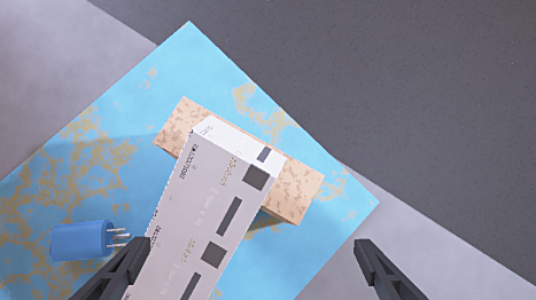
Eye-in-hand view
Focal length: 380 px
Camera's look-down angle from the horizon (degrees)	80
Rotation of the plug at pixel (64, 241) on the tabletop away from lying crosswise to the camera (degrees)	5
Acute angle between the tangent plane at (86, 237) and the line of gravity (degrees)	89
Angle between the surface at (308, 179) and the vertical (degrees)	90
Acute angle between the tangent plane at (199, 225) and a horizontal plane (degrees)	35
